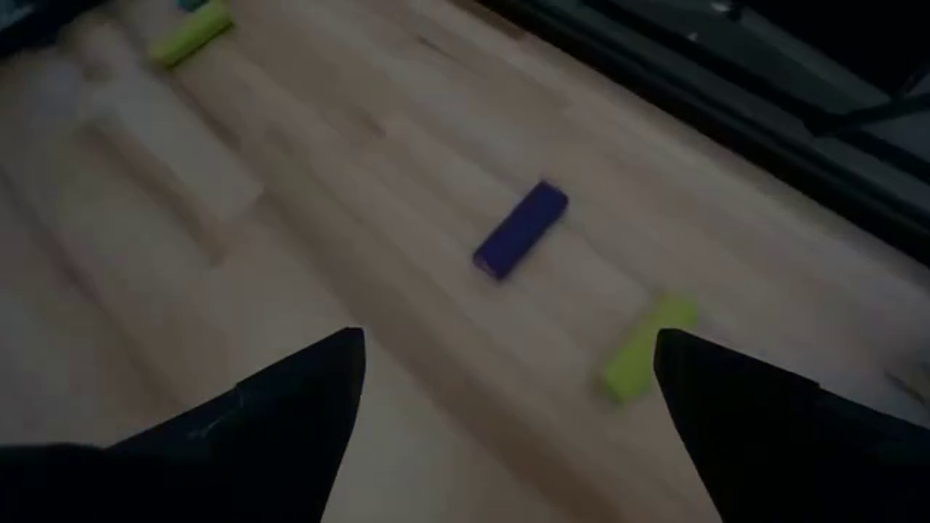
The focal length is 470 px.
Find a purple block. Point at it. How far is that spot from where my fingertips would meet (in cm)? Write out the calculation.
Where the fingertips would meet: at (514, 344), depth ~ 10.9 cm
Purple block: at (522, 228), depth ~ 31.4 cm
Ahead = object depth - fingertip depth = 31.4 - 10.9 = 20.5 cm
Right of the fingertips ~ 2.5 cm
Down from the fingertips ~ -4.2 cm
Total distance = sqrt(ahead**2 + right**2 + down**2) = sqrt(20.5**2 + 2.5**2 + (-4.2)**2) = 21.1 cm
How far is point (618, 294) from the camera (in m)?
0.308
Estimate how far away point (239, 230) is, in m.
0.344
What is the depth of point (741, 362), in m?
0.085
